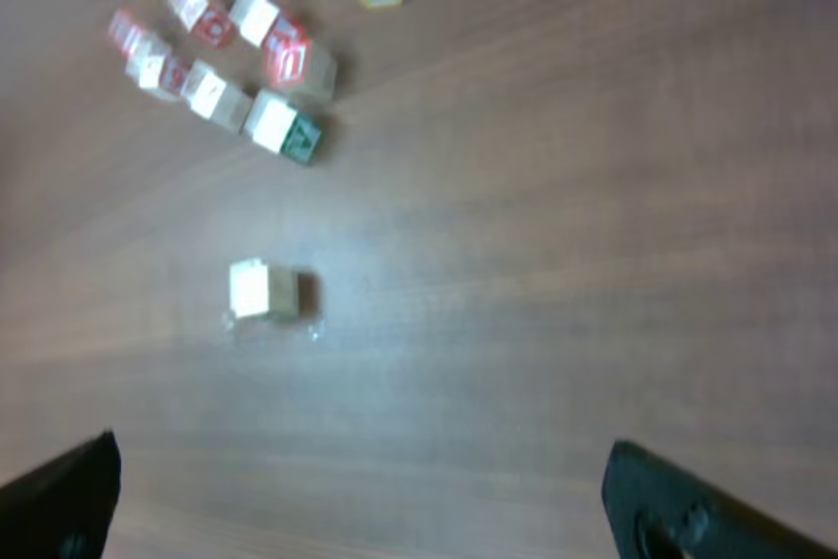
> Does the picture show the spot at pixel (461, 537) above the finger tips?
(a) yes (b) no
(b) no
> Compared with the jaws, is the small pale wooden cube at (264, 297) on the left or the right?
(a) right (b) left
(b) left
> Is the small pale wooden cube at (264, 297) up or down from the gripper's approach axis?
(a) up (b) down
(b) down
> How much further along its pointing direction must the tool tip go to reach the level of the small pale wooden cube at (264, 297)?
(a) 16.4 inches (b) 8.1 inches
(b) 8.1 inches
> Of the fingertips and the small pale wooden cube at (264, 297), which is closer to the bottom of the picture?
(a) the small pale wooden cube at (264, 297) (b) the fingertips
(b) the fingertips
